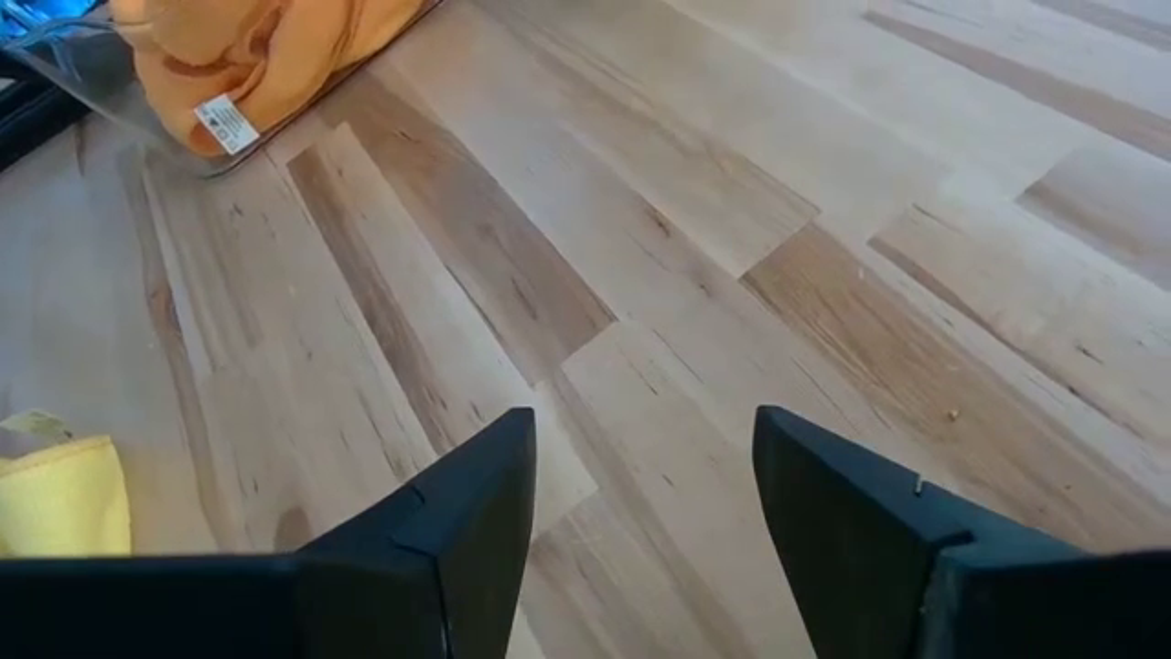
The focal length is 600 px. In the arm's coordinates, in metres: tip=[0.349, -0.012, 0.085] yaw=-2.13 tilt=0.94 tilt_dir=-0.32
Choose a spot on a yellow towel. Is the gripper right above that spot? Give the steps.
Yellow towel: pixel (63, 484)
Where the gripper would land: (727, 539)
Gap right in the picture ≈ -0.249 m
Gap up in the picture ≈ 0.027 m
Picture right, in the arm's axes = (cos(yaw), sin(yaw)) = (cos(-2.13), sin(-2.13)) = (-0.531, -0.848)
Picture up, in the arm's axes = (-sin(yaw), cos(yaw)) = (0.848, -0.531)
Move = gap right × picture right + gap up × picture up = -0.249 × (-0.531, -0.848) + 0.027 × (0.848, -0.531) = (0.155, 0.197) m
Target = tip + move = (0.349, -0.012) + (0.155, 0.197) = (0.504, 0.185) m
Distance to move = √(0.155² + 0.197²) = 0.251 m
Lined up (within 0.02 m)? 0.251 ≥ 0.02, so no
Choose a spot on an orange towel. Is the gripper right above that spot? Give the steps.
Orange towel: pixel (258, 52)
Where the gripper would land: (727, 539)
Gap right in the picture ≈ -0.232 m
Gap up in the picture ≈ 0.275 m
Picture right, in the arm's axes = (cos(yaw), sin(yaw)) = (cos(-2.13), sin(-2.13)) = (-0.531, -0.848)
Picture up, in the arm's axes = (-sin(yaw), cos(yaw)) = (0.848, -0.531)
Move = gap right × picture right + gap up × picture up = -0.232 × (-0.531, -0.848) + 0.275 × (0.848, -0.531) = (0.356, 0.051) m
Target = tip + move = (0.349, -0.012) + (0.356, 0.051) = (0.705, 0.039) m
Distance to move = √(0.356² + 0.051²) = 0.360 m
Lined up (within 0.02 m)? 0.360 ≥ 0.02, so no
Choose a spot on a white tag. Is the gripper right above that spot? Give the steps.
White tag: pixel (216, 112)
Where the gripper would land: (727, 539)
Gap right in the picture ≈ -0.262 m
Gap up in the picture ≈ 0.245 m
Picture right, in the arm's axes = (cos(yaw), sin(yaw)) = (cos(-2.13), sin(-2.13)) = (-0.531, -0.848)
Picture up, in the arm's axes = (-sin(yaw), cos(yaw)) = (0.848, -0.531)
Move = gap right × picture right + gap up × picture up = -0.262 × (-0.531, -0.848) + 0.245 × (0.848, -0.531) = (0.347, 0.092) m
Target = tip + move = (0.349, -0.012) + (0.347, 0.092) = (0.696, 0.080) m
Distance to move = √(0.347² + 0.092²) = 0.359 m
Lined up (within 0.02 m)? 0.359 ≥ 0.02, so no
